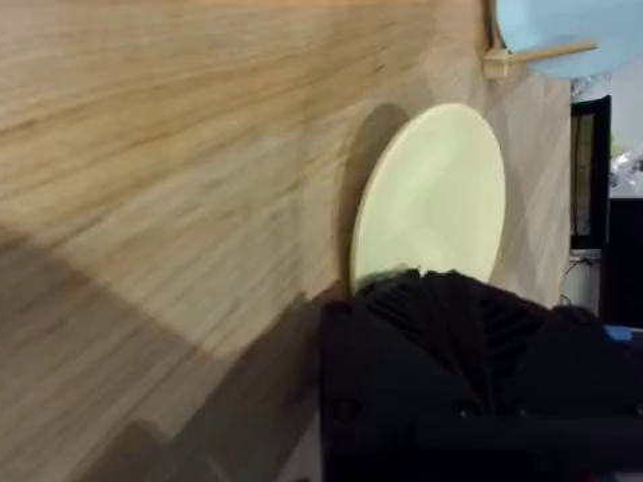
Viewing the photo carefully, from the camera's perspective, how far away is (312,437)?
0.173 m

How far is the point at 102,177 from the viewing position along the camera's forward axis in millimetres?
97

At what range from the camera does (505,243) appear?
1.494 ft

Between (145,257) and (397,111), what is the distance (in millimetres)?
153

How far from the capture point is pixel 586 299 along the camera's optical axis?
8.216 ft

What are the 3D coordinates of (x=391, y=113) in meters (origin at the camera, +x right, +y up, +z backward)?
(0.032, 0.058, -0.221)

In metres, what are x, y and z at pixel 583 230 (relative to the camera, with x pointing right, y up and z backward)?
(0.747, 0.029, -1.414)

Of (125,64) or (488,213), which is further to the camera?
(488,213)

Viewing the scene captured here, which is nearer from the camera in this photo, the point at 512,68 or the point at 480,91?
the point at 480,91

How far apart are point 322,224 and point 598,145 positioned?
144.3 cm

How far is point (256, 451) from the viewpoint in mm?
143

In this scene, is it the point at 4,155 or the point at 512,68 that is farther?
the point at 512,68

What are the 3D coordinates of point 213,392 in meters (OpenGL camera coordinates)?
(-0.028, -0.040, -0.127)

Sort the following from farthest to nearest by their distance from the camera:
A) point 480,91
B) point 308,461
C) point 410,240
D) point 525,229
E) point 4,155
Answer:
point 525,229
point 480,91
point 410,240
point 308,461
point 4,155

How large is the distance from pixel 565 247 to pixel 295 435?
3.233 feet

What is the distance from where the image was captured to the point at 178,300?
115 mm

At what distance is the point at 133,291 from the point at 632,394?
119 millimetres

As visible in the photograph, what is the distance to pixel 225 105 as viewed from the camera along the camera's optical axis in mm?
127

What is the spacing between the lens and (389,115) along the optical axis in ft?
0.715

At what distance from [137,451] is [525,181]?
20.55 inches

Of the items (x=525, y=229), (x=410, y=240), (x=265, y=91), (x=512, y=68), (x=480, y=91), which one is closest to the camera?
(x=265, y=91)

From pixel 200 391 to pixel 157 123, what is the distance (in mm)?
66

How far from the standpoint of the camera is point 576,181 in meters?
1.401
